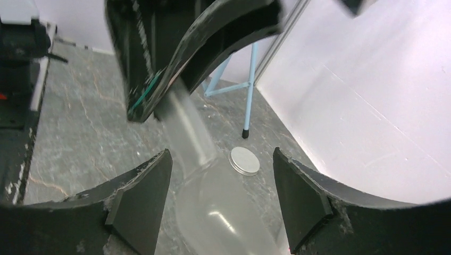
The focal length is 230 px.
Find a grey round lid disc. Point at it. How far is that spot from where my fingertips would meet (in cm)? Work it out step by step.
Where the fingertips would meet: pixel (221, 154), depth ≈ 15.0 cm
Grey round lid disc: pixel (244, 162), depth ≈ 56.6 cm
Forward = object depth - fingertip depth = 56.6 - 15.0 = 41.6 cm
Right of the fingertips ≈ 5.2 cm
Down from the fingertips ≈ 6.7 cm
Straight-line distance = sqrt(forward^2 + right^2 + down^2) = sqrt(41.6^2 + 5.2^2 + 6.7^2) = 42.5 cm
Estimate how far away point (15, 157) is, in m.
0.337
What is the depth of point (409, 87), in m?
0.575
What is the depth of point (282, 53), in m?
0.923
